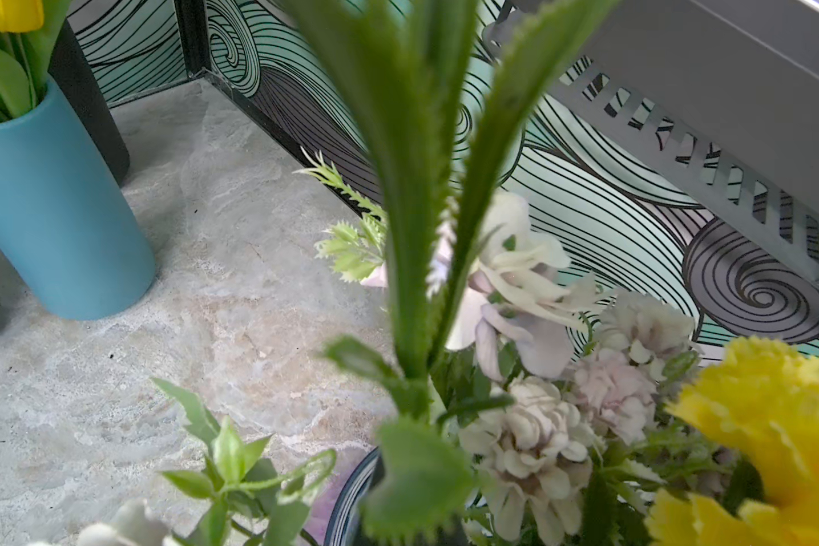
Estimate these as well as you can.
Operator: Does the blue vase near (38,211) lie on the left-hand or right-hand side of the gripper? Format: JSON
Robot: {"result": "left"}
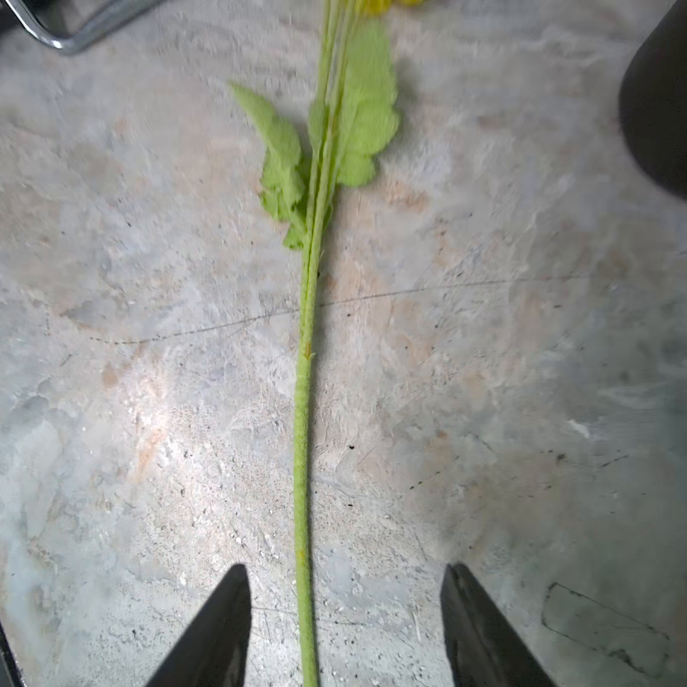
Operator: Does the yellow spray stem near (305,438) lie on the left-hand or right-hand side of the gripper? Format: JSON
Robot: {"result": "left"}
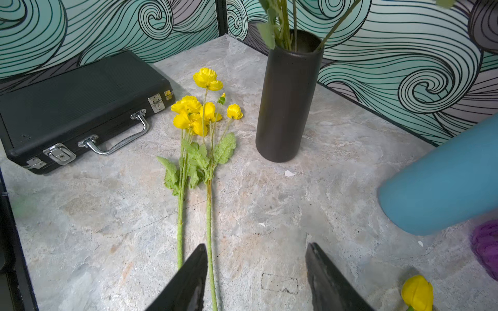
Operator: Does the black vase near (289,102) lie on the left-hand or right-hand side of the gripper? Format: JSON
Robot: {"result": "right"}
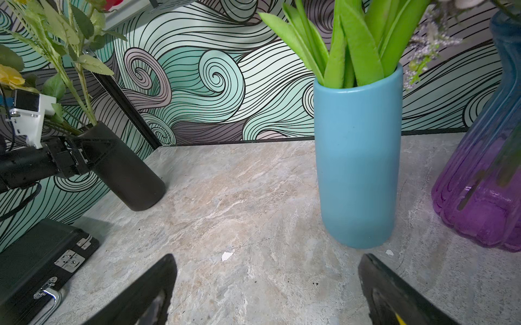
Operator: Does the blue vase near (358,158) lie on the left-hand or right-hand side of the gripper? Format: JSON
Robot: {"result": "right"}
